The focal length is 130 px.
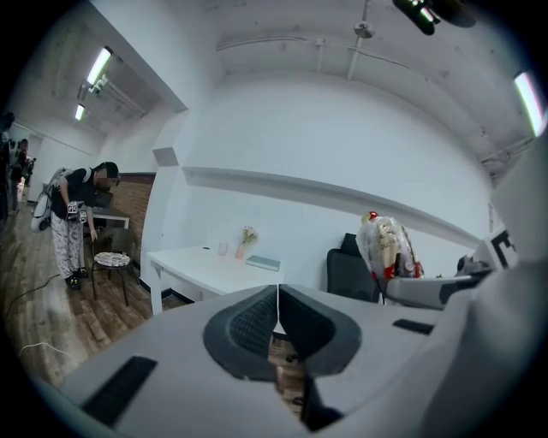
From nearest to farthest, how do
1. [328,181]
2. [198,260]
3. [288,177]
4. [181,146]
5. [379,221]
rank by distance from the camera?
1. [379,221]
2. [198,260]
3. [328,181]
4. [288,177]
5. [181,146]

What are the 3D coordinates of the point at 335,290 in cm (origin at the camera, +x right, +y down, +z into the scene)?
(44.6, 52.8, 82.4)

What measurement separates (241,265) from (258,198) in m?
0.599

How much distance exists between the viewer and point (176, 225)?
124.5 cm

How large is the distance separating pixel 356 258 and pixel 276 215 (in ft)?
2.475

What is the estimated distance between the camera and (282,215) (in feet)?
3.652

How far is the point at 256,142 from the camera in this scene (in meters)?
1.062

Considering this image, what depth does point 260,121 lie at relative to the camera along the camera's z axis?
108.9cm

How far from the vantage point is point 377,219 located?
0.524 ft

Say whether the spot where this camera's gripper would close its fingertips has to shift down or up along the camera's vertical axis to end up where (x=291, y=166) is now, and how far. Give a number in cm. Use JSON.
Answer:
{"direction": "up", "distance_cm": 47.3}

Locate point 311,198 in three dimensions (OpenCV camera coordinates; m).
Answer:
(0.321, -0.180, 1.092)

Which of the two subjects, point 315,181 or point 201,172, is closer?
point 315,181

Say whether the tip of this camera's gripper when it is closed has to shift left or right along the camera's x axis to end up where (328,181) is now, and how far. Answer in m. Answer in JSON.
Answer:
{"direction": "right", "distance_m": 0.406}

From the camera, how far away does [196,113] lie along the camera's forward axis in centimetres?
114.8

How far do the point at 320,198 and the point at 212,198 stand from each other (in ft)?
3.434

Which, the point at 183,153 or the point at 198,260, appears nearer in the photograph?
the point at 198,260

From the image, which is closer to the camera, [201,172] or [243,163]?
[243,163]

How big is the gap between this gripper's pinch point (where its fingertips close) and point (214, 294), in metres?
0.569

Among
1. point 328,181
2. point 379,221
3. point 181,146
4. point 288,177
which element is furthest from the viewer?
point 181,146

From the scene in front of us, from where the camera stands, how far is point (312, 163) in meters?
0.961

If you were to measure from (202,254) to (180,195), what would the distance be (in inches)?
32.14

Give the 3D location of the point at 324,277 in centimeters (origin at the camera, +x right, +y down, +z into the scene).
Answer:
(42.1, 50.1, 99.9)

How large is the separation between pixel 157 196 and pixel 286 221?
1.449m

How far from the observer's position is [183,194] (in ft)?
4.216

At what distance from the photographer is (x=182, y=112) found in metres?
1.077

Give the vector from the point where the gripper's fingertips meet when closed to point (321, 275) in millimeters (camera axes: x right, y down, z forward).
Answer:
(390, 432, 893)

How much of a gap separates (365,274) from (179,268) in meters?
1.273
